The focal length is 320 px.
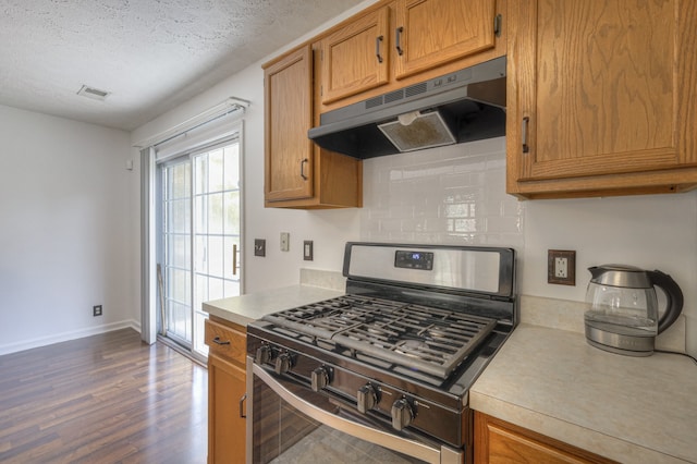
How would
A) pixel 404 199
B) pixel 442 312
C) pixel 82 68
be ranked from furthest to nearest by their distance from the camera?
pixel 82 68, pixel 404 199, pixel 442 312

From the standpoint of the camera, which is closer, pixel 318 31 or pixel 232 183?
pixel 318 31

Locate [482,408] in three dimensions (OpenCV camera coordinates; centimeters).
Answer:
(29, 39, 69)

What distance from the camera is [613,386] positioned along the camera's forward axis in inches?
28.4

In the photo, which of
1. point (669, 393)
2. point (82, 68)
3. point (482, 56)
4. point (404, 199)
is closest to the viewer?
point (669, 393)

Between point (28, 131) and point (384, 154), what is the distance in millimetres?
3899

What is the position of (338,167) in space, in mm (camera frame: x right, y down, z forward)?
(-52, -325, 1581)

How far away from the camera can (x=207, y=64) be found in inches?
89.4

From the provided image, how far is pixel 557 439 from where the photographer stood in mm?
622

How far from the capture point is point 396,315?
3.95 ft

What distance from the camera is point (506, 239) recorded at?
1224 mm

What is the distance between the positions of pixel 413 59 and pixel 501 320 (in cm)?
101

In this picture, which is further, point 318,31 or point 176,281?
point 176,281

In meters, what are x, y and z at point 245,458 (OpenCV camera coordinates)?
(-0.42, 0.93, 1.30)

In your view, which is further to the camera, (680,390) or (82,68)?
(82,68)

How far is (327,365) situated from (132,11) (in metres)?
2.07

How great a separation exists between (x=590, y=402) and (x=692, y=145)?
24.4 inches

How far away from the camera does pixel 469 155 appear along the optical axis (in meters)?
1.31

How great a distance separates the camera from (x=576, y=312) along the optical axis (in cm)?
107

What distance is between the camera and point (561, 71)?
0.88 m

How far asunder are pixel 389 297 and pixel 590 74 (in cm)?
106

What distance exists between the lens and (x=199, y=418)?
2115mm

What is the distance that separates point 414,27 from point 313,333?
3.78 feet
